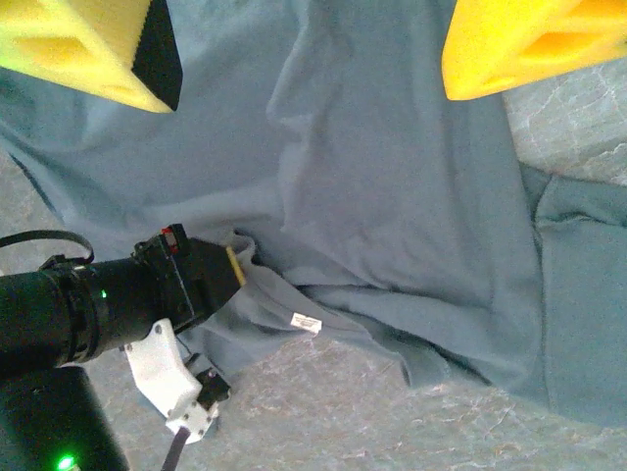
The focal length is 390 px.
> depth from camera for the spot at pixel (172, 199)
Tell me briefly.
Around 15.1 inches.
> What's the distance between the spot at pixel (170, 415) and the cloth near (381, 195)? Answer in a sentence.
It's about 8.3 inches.
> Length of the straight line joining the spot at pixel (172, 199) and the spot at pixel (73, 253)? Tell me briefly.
About 7.9 inches apart.
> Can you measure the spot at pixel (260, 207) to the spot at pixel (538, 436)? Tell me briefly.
12.4 inches
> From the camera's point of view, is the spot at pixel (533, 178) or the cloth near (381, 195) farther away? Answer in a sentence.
I'd go with the cloth near (381, 195).
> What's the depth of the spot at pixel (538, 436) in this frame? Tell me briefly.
Roughly 13.1 inches.
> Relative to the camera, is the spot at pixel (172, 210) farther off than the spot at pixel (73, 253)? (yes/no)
No.
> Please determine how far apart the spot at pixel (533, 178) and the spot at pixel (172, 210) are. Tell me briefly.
roughly 12.6 inches
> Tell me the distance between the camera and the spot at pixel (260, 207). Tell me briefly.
About 13.7 inches from the camera.
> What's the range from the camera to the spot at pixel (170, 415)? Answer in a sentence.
That's 9.6 inches.
